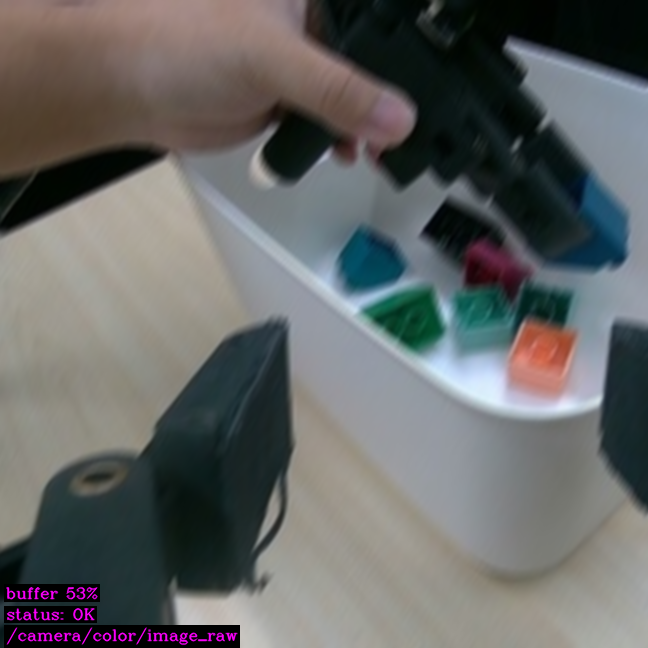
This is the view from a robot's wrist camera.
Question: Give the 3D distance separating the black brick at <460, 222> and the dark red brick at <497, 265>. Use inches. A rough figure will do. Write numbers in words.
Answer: two inches

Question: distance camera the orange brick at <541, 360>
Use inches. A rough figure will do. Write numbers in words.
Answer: thirteen inches

